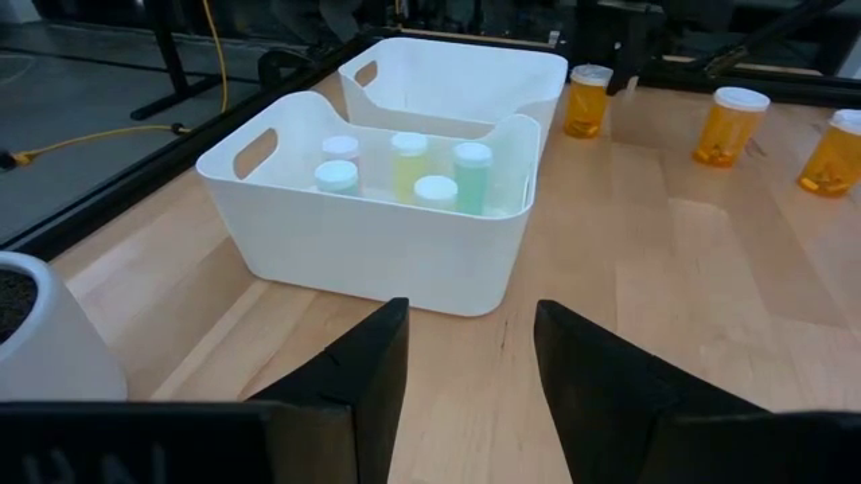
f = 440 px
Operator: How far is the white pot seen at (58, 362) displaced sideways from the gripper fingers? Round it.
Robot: 16 cm left
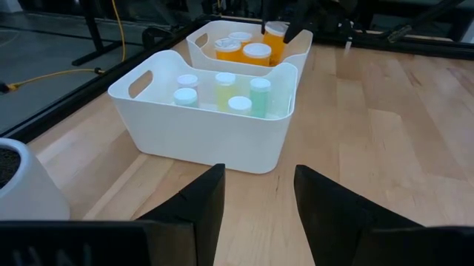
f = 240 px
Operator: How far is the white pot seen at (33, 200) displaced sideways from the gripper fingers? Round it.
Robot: 16 cm left
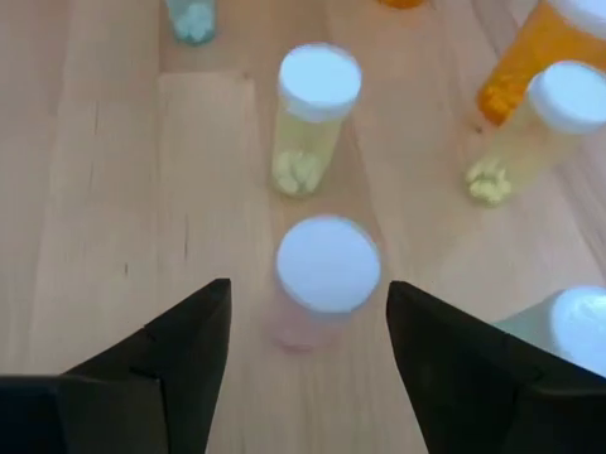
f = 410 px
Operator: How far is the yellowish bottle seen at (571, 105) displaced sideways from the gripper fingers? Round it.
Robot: 9 cm right
